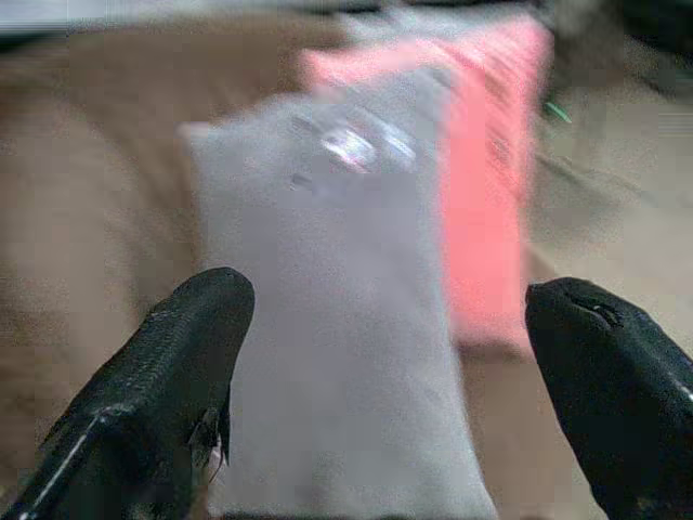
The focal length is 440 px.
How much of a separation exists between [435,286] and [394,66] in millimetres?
263

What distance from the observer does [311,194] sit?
38.8cm

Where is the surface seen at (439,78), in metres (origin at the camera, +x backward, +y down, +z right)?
(-0.467, -0.192, 0.090)

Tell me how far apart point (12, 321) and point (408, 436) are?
1.095 feet

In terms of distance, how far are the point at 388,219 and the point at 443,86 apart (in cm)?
18.1

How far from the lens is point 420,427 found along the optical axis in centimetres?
37.0

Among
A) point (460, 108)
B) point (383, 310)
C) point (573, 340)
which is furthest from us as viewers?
point (460, 108)

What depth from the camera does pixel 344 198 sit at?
1.268ft

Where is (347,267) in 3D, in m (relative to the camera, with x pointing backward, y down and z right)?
(-0.377, 0.006, -0.006)

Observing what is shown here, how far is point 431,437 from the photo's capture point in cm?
37.2

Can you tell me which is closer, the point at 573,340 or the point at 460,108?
the point at 573,340

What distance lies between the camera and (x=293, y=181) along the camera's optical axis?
39.2cm

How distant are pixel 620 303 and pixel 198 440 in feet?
0.255

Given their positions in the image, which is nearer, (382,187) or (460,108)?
(382,187)

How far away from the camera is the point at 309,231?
1.252ft

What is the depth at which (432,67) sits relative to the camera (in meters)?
0.475

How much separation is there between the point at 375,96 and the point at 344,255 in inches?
6.14

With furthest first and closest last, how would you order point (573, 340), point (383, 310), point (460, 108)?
point (460, 108) > point (383, 310) > point (573, 340)

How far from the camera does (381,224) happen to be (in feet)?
1.259

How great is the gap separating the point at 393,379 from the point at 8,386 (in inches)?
11.82

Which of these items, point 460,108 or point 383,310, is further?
point 460,108

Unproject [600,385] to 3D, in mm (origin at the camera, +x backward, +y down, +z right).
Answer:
(-75, 21, 42)

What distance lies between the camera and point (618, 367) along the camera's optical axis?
2.75 inches
